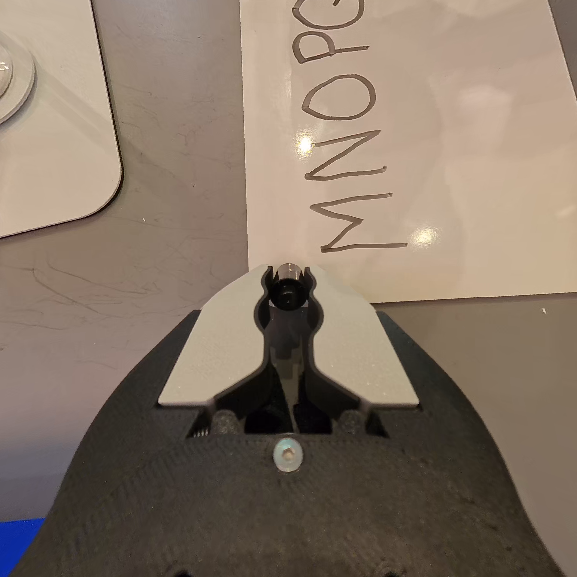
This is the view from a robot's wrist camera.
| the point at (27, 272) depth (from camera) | 15cm. |
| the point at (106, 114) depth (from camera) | 16cm. |
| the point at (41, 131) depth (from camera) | 16cm. |
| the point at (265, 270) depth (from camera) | 12cm. |
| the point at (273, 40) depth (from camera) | 17cm. |
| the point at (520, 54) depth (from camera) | 17cm. |
